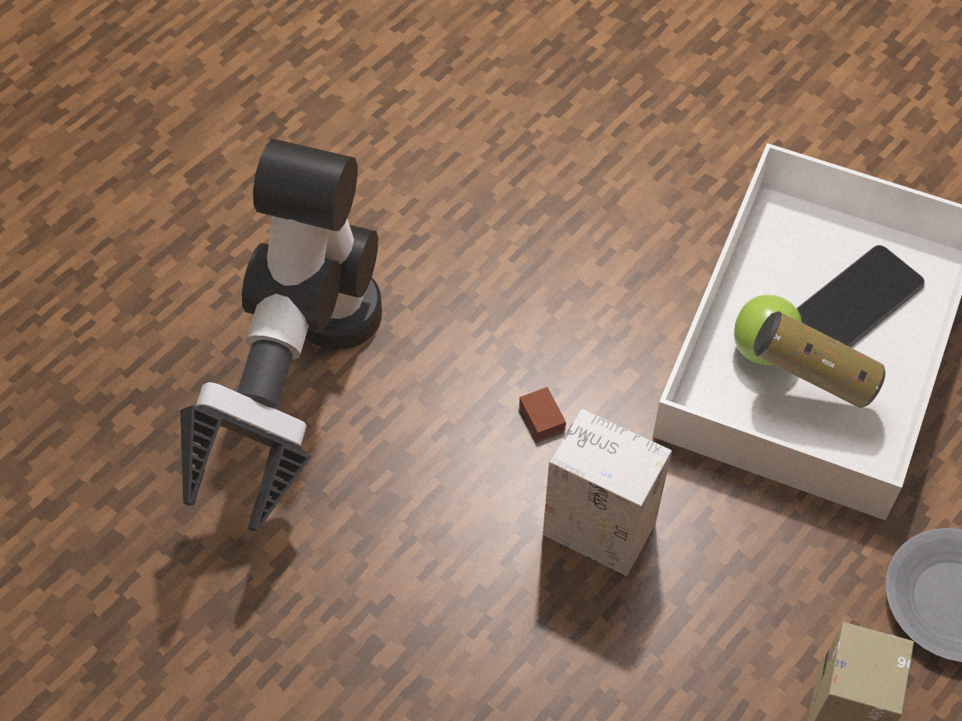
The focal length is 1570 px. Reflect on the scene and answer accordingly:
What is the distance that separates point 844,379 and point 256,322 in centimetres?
61.4

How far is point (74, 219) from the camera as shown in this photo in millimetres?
1861

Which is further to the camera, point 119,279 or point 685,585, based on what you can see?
point 119,279

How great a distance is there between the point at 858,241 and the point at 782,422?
0.270 metres

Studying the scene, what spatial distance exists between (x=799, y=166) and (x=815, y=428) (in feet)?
1.068

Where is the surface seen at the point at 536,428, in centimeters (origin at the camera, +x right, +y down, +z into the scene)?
(6.0, 7.3, 169.4)

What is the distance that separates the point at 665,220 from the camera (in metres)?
1.865

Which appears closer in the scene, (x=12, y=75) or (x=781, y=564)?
(x=781, y=564)

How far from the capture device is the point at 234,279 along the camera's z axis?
1817 millimetres

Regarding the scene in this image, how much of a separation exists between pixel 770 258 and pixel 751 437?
0.290 metres

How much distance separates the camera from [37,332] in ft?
5.828

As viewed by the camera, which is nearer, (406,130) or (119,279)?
(119,279)

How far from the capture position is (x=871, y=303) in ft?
5.874

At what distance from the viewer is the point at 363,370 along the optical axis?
5.748ft

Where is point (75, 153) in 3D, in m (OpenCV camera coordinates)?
(-0.494, -0.252, 1.915)

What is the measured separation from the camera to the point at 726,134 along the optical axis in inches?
76.22

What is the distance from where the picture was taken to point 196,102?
1.960 metres
